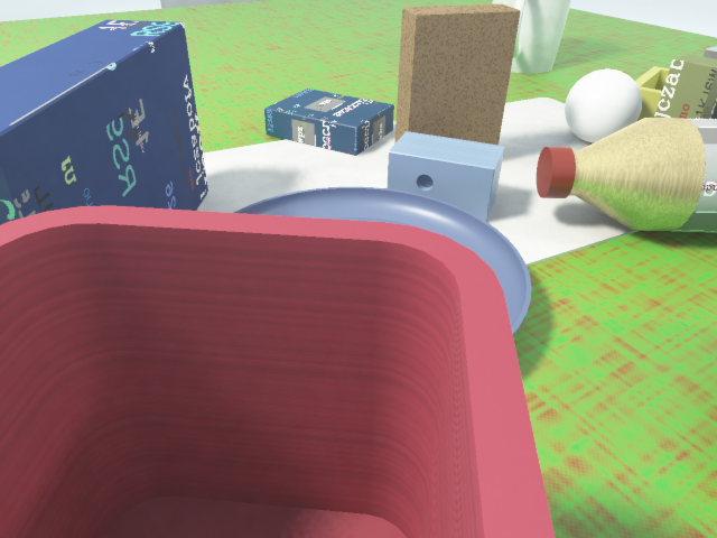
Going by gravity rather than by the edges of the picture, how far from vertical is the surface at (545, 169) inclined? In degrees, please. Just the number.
0
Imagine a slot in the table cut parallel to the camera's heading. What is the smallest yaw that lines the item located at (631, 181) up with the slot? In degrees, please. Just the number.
90
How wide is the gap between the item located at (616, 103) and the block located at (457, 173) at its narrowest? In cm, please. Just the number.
12.0
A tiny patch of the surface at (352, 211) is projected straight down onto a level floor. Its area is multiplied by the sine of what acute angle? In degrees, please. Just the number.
62
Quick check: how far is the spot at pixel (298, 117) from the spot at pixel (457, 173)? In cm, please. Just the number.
15.9
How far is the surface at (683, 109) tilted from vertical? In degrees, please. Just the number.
0
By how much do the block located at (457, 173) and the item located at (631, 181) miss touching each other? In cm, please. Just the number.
2.2
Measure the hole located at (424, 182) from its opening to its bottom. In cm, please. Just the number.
0.5
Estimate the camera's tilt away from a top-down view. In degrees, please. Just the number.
56
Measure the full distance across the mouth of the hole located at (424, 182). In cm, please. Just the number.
1.1
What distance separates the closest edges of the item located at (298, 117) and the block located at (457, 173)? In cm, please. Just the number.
5.4
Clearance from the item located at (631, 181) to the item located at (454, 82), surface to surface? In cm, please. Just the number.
7.2
